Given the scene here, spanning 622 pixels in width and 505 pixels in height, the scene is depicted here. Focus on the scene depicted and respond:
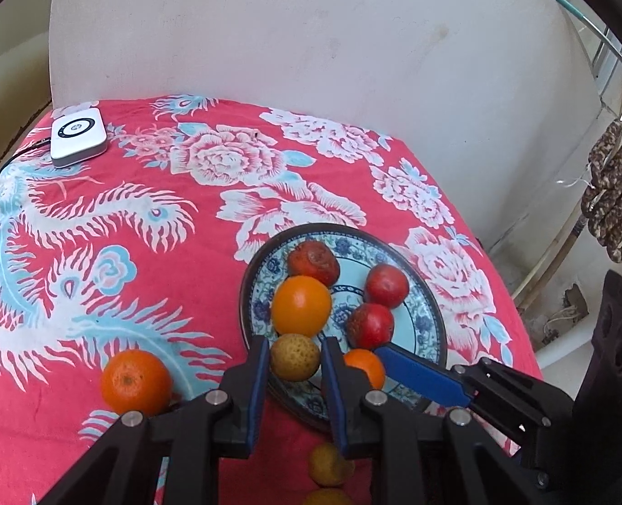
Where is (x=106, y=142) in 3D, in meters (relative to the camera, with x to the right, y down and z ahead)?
(-0.186, -0.107, 0.192)

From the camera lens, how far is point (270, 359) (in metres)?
0.118

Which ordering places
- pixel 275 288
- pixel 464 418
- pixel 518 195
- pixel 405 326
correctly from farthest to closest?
pixel 518 195, pixel 405 326, pixel 275 288, pixel 464 418

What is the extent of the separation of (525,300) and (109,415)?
1047mm

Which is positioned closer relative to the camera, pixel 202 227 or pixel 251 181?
pixel 202 227

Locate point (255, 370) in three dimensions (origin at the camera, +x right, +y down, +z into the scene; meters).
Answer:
(-0.019, 0.041, 0.090)

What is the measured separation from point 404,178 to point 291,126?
0.166 metres

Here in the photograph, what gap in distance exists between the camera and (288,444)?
11.8cm

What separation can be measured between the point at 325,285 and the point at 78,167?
0.765 feet

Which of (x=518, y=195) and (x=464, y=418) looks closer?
(x=464, y=418)

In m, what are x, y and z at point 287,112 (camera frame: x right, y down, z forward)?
(-0.030, -0.199, 0.358)

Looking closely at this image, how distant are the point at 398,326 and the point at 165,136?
27.5 cm

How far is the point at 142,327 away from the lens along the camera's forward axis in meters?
0.128

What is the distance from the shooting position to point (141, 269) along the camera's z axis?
0.149m

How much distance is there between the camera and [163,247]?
6.47 inches

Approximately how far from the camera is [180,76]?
0.268 meters

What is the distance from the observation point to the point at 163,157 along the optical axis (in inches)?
8.47

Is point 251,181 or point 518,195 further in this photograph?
point 518,195

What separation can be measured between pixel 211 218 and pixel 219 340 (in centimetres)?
9.4

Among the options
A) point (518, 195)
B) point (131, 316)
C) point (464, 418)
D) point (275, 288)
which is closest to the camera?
point (464, 418)

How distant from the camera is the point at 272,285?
0.170m

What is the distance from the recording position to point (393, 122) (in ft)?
1.392

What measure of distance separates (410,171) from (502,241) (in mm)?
839
